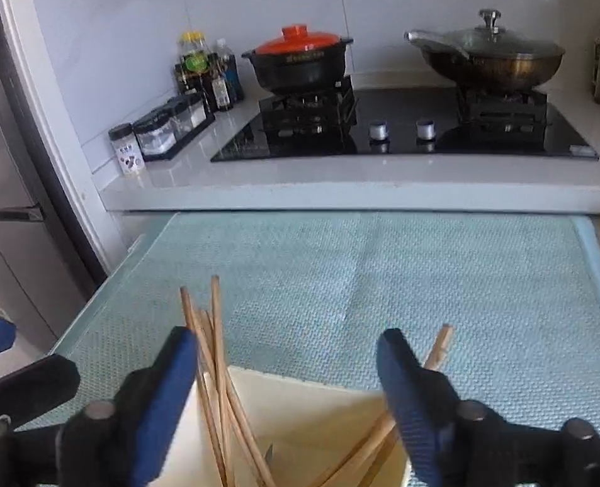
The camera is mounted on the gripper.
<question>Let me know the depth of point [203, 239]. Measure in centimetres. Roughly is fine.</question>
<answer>Looks like 64 centimeters.</answer>
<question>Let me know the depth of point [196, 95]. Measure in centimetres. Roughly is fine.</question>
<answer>Looks like 94 centimeters.</answer>
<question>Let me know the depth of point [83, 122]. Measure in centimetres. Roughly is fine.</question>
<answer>Looks like 70 centimeters.</answer>
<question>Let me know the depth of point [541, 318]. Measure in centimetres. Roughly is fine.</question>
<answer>Looks like 39 centimeters.</answer>
